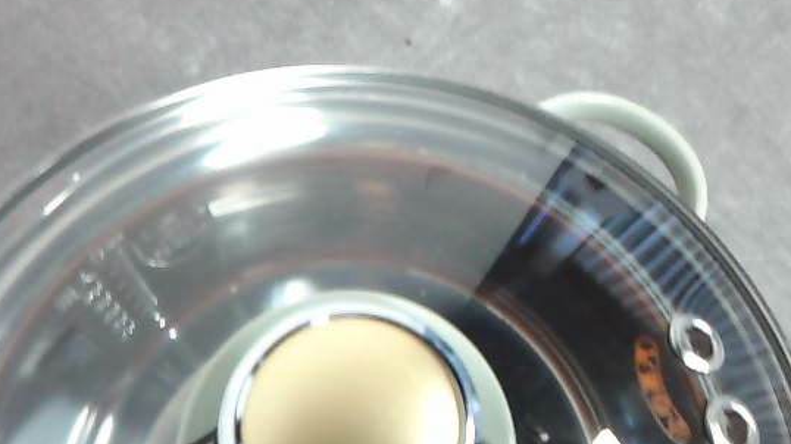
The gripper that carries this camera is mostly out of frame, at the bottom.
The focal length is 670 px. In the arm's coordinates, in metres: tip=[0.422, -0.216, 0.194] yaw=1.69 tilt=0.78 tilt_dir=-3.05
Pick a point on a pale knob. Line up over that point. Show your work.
Pale knob: pixel (350, 425)
Going straight down, the gripper lands at: (379, 443)
Error right in the picture ≈ -0.005 m
Error up in the picture ≈ -0.001 m
Picture right, in the arm's axes = (cos(yaw), sin(yaw)) = (cos(1.69), sin(1.69)) = (-0.119, 0.993)
Picture up, in the arm's axes = (-sin(yaw), cos(yaw)) = (-0.993, -0.119)
Move = error right × picture right + error up × picture up = -0.005 × (-0.119, 0.993) + (-0.001) × (-0.993, -0.119) = (0.002, -0.005) m
Target = tip + move = (0.422, -0.216) + (0.002, -0.005) = (0.424, -0.221) m
Length of the move = √(0.002² + (-0.005)²) = 0.005 m
Already lined up (within 0.02 m)? 0.005 < 0.02, so yes
